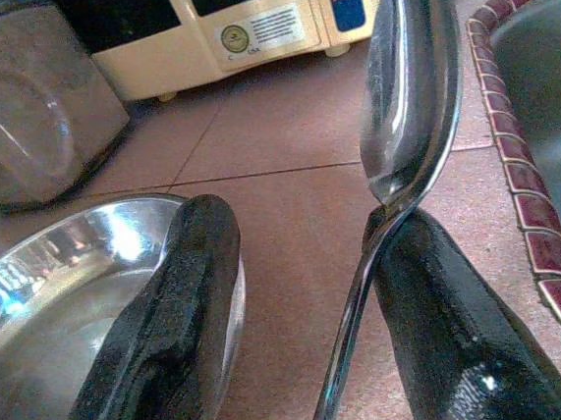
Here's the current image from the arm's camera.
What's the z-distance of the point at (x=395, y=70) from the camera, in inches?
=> 3.6 in
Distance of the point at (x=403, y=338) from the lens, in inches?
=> 2.9 in
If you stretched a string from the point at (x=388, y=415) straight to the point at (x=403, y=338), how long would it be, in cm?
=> 5.5 cm
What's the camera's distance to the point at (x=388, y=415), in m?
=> 0.115 m
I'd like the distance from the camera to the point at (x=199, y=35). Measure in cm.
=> 27.2 cm
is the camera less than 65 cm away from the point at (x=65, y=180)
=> Yes
